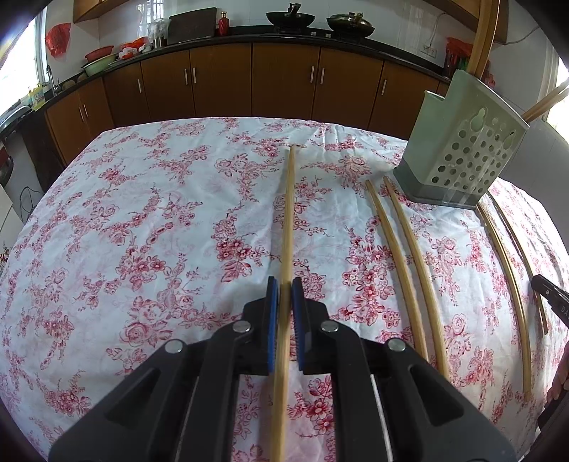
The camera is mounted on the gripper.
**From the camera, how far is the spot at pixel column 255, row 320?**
85 mm

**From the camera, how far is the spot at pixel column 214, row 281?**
130 mm

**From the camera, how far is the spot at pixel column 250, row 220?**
164 mm

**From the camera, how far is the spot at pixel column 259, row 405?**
86 mm

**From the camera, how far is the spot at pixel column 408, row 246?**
159 mm

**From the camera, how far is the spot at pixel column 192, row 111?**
1197 mm

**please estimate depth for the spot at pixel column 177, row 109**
1175 mm

